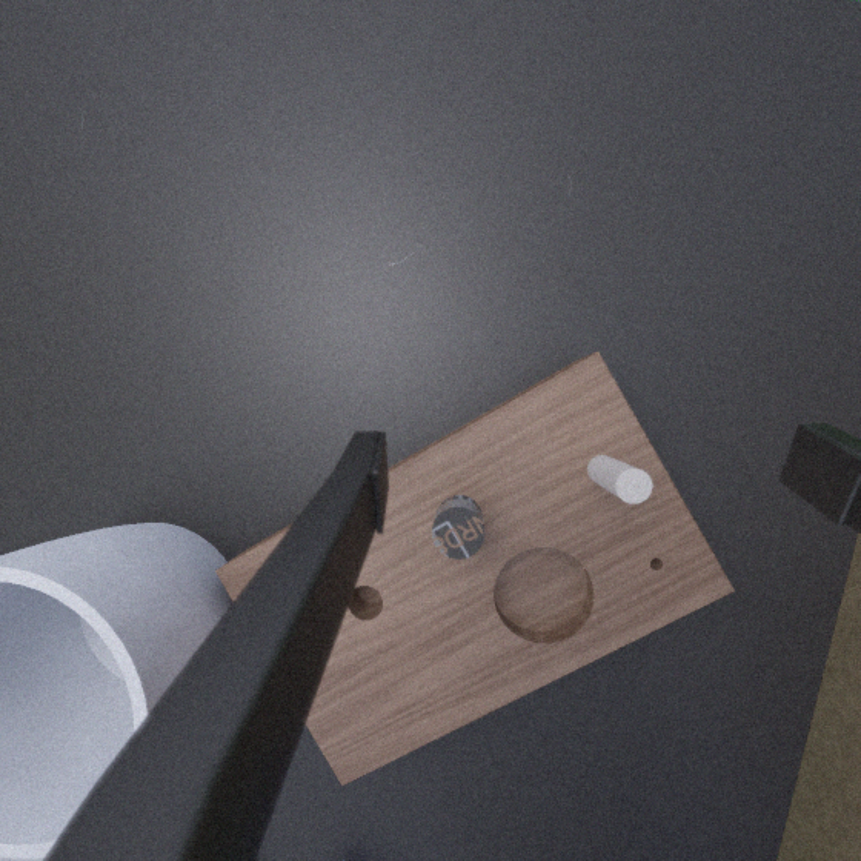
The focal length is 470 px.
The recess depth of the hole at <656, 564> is 0.7 cm.
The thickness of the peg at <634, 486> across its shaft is 1.1 cm.
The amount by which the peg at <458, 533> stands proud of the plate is 2.1 cm.
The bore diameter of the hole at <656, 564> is 0.5 cm.
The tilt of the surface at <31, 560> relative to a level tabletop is 90 degrees.
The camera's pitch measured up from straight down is 6 degrees.
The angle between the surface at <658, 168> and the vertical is 90 degrees.
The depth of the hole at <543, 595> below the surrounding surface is 1.0 cm.
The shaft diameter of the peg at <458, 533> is 1.8 cm.
